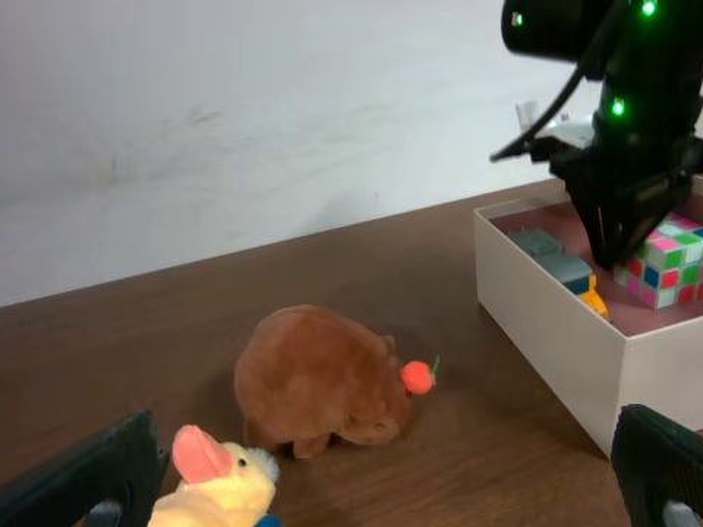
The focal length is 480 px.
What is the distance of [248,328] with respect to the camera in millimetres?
464

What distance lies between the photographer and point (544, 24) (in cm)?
29.9

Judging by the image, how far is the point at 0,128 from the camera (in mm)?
518

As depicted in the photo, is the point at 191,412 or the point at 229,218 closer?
the point at 191,412

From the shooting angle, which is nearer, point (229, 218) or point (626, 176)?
point (626, 176)

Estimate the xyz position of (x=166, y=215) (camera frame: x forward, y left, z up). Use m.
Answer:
(0.588, 0.219, 0.057)

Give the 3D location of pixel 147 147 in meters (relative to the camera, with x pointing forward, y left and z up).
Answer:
(0.551, 0.227, 0.130)

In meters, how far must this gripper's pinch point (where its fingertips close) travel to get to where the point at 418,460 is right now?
0.223

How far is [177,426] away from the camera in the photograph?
36.4 cm

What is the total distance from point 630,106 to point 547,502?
24.3 centimetres

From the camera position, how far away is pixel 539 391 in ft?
1.069

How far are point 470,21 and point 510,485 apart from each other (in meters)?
0.512

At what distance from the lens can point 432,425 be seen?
318 millimetres

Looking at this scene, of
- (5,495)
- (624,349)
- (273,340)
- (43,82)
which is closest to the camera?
(5,495)

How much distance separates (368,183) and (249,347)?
358 millimetres

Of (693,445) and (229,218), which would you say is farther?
(229,218)

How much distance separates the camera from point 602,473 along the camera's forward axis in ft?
0.860

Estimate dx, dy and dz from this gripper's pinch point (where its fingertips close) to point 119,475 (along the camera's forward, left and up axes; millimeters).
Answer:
(-11, 47, -2)

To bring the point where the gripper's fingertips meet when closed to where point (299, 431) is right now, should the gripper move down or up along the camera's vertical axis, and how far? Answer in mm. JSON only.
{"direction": "down", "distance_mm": 70}

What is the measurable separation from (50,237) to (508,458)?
1.796 ft

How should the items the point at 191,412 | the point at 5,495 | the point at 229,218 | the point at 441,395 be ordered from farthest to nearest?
the point at 229,218
the point at 191,412
the point at 441,395
the point at 5,495

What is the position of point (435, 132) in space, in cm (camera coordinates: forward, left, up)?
(60.8, -11.0, 16.9)

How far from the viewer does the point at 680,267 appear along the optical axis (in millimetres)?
361

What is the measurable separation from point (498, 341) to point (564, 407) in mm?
82

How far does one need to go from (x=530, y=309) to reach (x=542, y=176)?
402 millimetres

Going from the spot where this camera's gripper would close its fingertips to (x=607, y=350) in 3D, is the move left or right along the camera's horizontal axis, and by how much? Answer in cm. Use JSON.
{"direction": "right", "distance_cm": 13.5}

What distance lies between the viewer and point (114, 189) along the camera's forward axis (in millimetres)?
564
